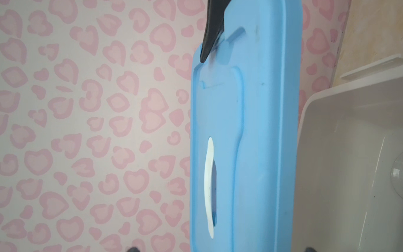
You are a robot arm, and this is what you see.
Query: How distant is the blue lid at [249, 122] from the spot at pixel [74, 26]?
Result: About 0.645 m
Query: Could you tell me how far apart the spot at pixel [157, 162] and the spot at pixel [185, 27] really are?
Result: About 0.371 m
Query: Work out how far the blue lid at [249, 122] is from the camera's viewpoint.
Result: About 0.120 m
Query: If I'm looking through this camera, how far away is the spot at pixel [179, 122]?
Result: About 0.593 m
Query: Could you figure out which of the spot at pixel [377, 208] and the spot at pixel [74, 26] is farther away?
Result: The spot at pixel [74, 26]
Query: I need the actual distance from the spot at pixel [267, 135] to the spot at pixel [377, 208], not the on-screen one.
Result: About 0.411 m
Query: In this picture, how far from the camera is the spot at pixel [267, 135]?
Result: About 0.103 m
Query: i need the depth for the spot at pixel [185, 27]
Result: About 0.595 m
